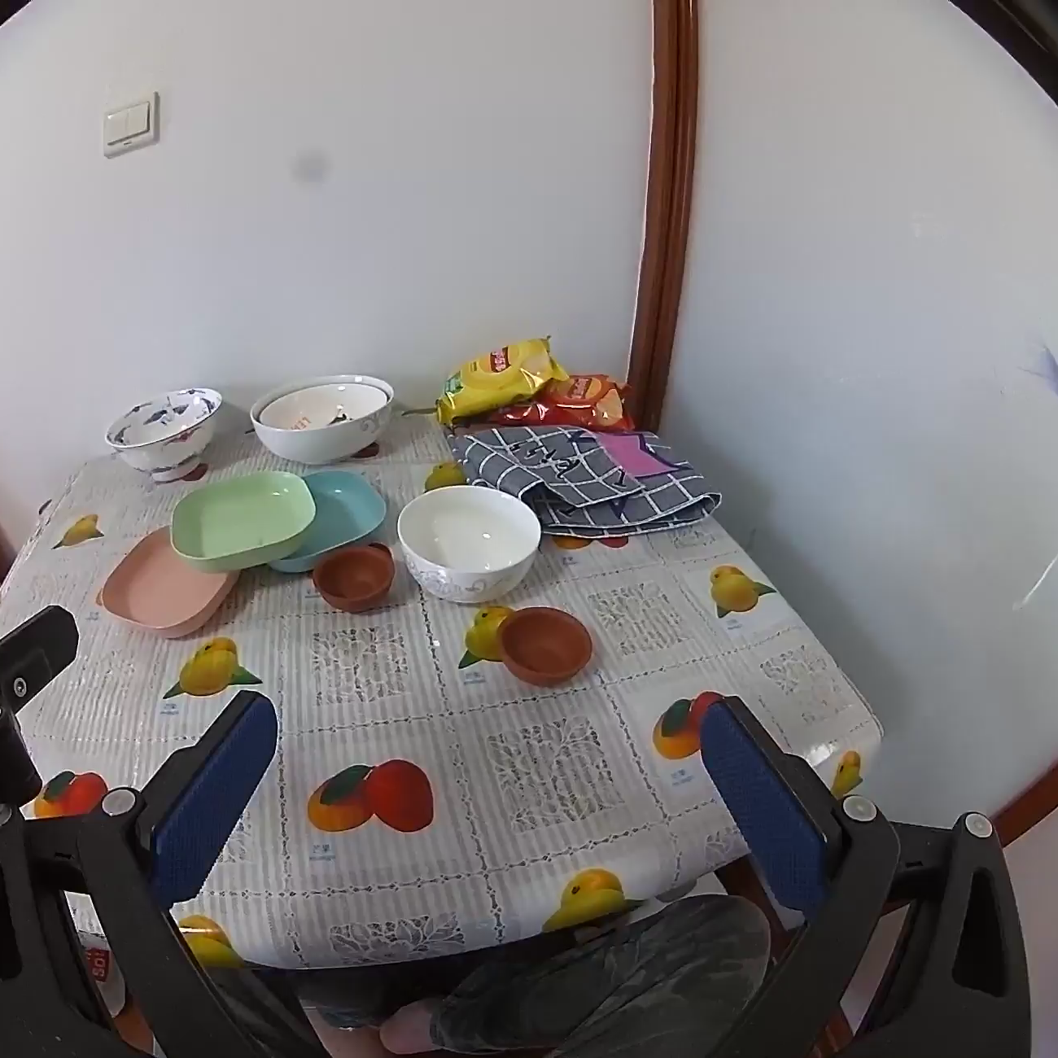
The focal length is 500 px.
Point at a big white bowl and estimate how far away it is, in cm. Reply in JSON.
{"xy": [186, 431], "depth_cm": 53.1}
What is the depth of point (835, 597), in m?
0.513
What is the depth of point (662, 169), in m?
0.579
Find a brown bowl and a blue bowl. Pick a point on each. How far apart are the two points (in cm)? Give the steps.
Brown bowl: pixel (544, 640), depth ~ 39.0 cm
Blue bowl: pixel (349, 504), depth ~ 52.9 cm
Offset across the image ~ 23.0 cm
Depth offset = 52.9 - 39.0 = 13.9 cm
Distance = sqrt(offset across the image**2 + depth offset**2) = sqrt(23.0**2 + 13.9**2) = 26.9 cm
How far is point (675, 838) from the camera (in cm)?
27.7
